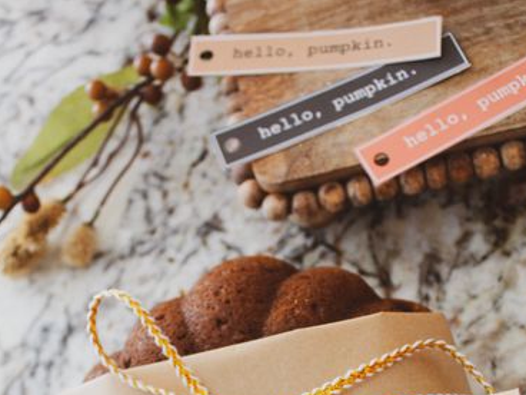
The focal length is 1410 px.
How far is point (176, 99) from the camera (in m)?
0.59
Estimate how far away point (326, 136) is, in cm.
51.6
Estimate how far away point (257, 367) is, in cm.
46.4
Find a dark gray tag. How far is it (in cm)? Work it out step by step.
Location: (335, 105)
Opposite edges: (217, 150), (463, 53)
Size in pixels = sqrt((463 - 217)^2 + (150 - 53)^2) = 264 px
Physical size: about 9.7 cm
Distance from the camera = focal length * physical size / size in pixels = 1410 * 9.7 / 264 = 51.8 cm
